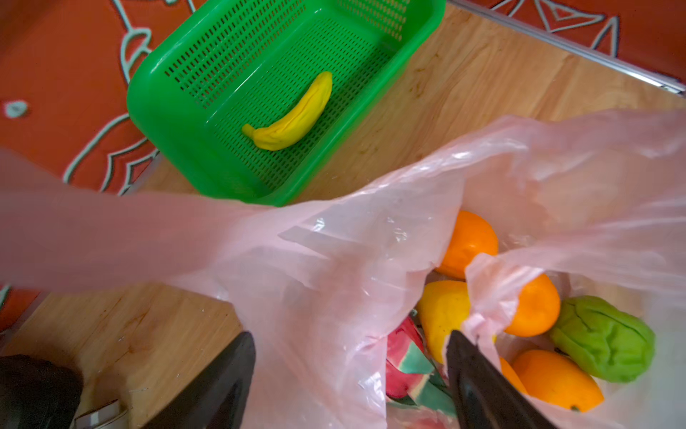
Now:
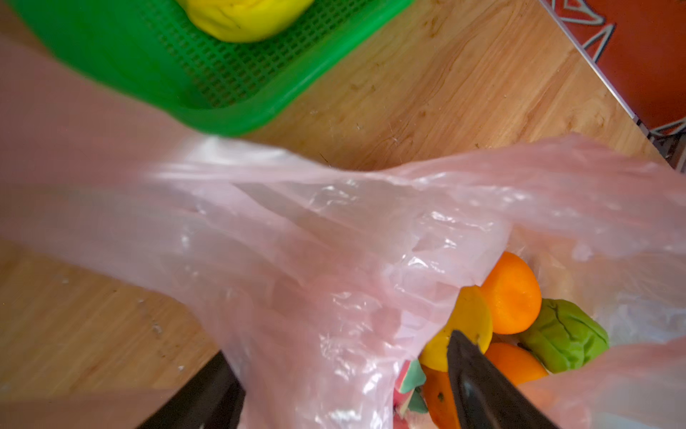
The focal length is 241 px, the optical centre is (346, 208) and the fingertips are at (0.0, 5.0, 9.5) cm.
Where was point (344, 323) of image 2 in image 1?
[338, 316]
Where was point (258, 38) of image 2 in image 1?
[293, 142]
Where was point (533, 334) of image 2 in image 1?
[554, 332]
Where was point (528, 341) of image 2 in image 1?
[554, 342]
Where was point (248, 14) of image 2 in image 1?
[285, 133]
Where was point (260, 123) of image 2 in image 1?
[295, 192]
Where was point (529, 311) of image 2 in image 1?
[544, 310]
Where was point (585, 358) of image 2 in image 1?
[611, 350]
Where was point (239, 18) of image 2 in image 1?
[280, 136]
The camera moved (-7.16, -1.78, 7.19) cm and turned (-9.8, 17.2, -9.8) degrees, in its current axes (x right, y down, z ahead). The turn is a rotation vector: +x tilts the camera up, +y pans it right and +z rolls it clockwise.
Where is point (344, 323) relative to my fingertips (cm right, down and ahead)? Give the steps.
Same point in image 1: (338, 316)
Lens distortion: small
Corrected for the turn = (338, 316) rotated by (9.8, -17.2, 9.8) degrees = (250, 266)
Shift in x = 250 − 344 = -94 px
Pixels from centre = 250 − 346 = -96 px
Depth = (focal length × move right − pixels from centre × move ahead) / shift = (241 × (-7.16) − (-96) × 7.19) / (-94) = (-1725.56 − (-690.24)) / (-94) = -1035.32 / (-94) = 11.0 cm
Right of the camera ≈ -0.1 cm
Down from the camera ≈ 5.0 cm
Offset = (right, down, depth) − fingertips = (-0.1, 5.0, 11.0) − (0.0, 5.0, 9.5) = (-0.1, 0.0, 1.5) cm
Would the fingertips close on that exact spot? maybe
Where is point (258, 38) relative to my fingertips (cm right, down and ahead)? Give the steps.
Same point in image 1: (293, 142)
Lens distortion: small
Corrected for the turn = (293, 142) rotated by (9.8, -17.2, 9.8) degrees = (221, 67)
Shift in x = 221 − 258 = -37 px
Pixels from centre = 221 − 346 = -125 px
Depth = (focal length × move right − pixels from centre × move ahead) / shift = (241 × (-7.16) − (-125) × 7.19) / (-37) = (-1725.56 − (-898.75)) / (-37) = -826.81 / (-37) = 22.3 cm
Right of the camera ≈ -8.2 cm
Down from the camera ≈ -14.8 cm
Offset = (right, down, depth) − fingertips = (-8.2, -14.8, 22.3) − (0.0, 5.0, 9.5) = (-8.2, -19.8, 12.8) cm
Would the fingertips close on that exact spot? no
